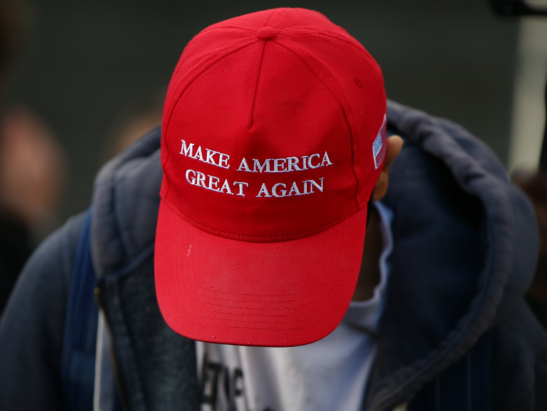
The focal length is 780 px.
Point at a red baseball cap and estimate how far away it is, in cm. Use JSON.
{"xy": [267, 178], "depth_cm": 62.2}
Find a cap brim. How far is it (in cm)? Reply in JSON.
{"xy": [256, 283], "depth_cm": 63.1}
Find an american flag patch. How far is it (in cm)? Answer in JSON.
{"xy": [379, 144], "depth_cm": 67.0}
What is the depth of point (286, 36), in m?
0.643
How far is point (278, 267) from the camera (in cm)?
63.7
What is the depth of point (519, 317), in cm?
75.4
